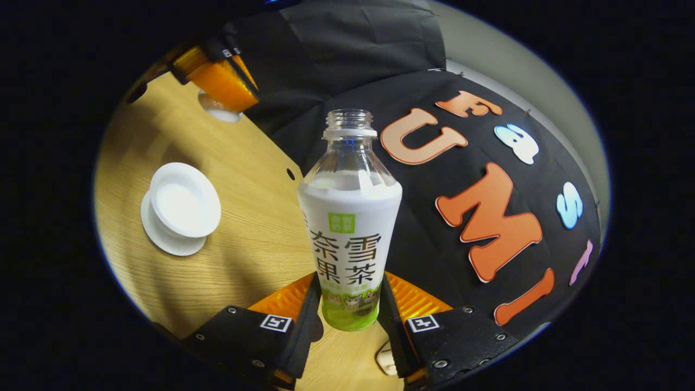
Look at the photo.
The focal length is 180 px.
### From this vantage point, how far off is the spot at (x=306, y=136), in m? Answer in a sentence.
The camera sees the spot at (x=306, y=136) at a depth of 0.705 meters.

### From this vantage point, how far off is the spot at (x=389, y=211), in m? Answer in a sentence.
The camera sees the spot at (x=389, y=211) at a depth of 0.083 meters.

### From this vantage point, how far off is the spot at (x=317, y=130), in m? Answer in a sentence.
The camera sees the spot at (x=317, y=130) at a depth of 0.697 meters.

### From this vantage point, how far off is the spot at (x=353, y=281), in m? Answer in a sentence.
The camera sees the spot at (x=353, y=281) at a depth of 0.095 meters.

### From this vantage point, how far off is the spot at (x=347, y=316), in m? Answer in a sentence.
The camera sees the spot at (x=347, y=316) at a depth of 0.112 meters.

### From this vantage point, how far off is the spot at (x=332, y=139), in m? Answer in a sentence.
The camera sees the spot at (x=332, y=139) at a depth of 0.086 meters.

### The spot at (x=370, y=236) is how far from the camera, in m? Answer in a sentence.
The spot at (x=370, y=236) sits 0.084 meters from the camera.

